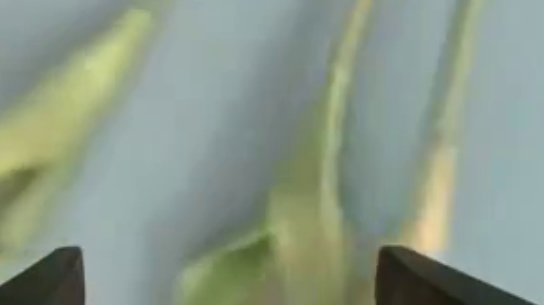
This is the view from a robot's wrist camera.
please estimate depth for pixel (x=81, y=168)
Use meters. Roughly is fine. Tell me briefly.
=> Around 0.18 metres.
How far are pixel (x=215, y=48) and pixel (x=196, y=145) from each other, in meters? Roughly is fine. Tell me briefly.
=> Approximately 0.03 metres.
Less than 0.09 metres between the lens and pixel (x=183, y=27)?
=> no
